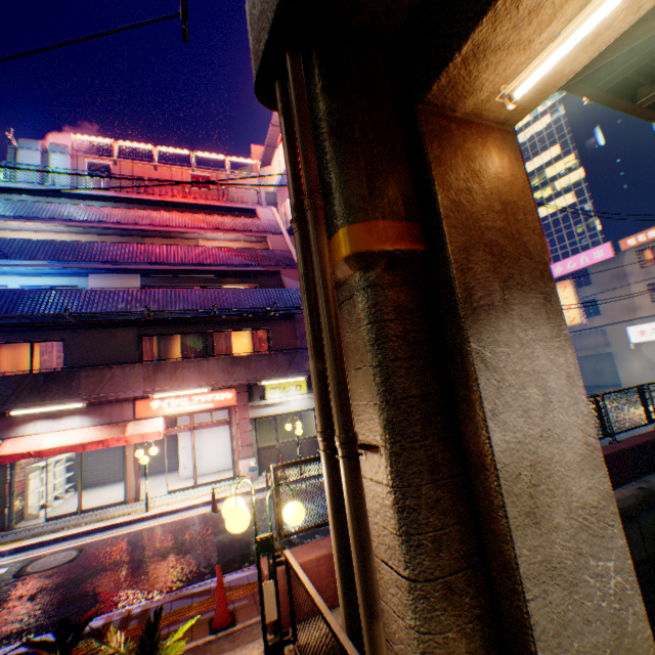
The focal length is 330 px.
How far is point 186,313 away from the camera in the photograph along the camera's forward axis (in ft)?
46.8

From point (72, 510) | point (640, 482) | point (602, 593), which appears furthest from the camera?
point (72, 510)

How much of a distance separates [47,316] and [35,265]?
4.47m

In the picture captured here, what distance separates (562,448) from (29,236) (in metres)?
23.5

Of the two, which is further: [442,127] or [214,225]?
[214,225]

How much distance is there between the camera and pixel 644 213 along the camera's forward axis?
48.7m

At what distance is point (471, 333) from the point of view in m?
3.20

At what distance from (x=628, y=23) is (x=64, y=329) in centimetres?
1738

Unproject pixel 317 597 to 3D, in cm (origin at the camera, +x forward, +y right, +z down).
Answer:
(339, -10, 279)

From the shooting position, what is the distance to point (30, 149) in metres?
19.2

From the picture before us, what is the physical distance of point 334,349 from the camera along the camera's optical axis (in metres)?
3.41

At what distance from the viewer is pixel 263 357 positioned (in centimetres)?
1495

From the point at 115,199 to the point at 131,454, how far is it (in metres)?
15.6

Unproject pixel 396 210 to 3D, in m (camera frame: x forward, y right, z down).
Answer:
(3.63, 0.77, -1.30)

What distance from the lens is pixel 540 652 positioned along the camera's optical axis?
2703 mm

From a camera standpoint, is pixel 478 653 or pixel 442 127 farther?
pixel 442 127

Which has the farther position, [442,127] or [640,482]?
[640,482]

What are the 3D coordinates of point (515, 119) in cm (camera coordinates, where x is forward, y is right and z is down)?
(408, 234, -259)

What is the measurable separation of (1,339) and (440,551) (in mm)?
16804

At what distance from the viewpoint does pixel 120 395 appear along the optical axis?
1260 centimetres

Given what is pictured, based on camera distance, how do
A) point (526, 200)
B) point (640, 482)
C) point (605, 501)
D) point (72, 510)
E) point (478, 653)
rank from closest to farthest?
point (478, 653), point (605, 501), point (526, 200), point (640, 482), point (72, 510)

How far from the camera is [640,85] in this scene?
26.7 ft

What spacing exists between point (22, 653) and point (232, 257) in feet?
56.7
